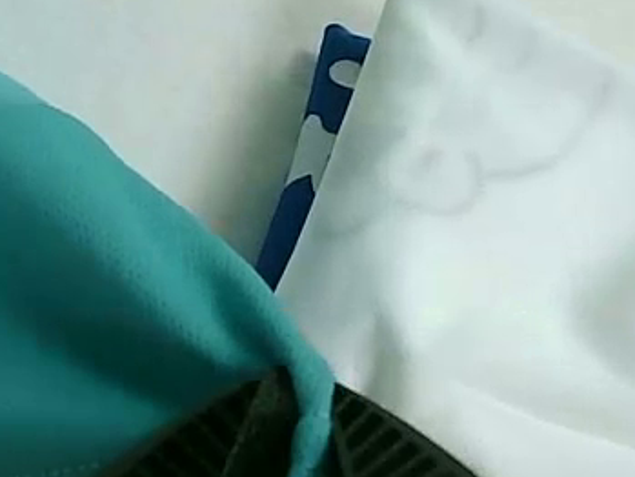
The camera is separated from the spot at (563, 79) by 8.3 inches.
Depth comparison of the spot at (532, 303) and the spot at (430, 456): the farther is the spot at (532, 303).
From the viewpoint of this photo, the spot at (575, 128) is 8.1 inches away.
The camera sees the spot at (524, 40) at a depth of 8.4 inches.
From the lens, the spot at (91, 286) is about 5.8 inches away.
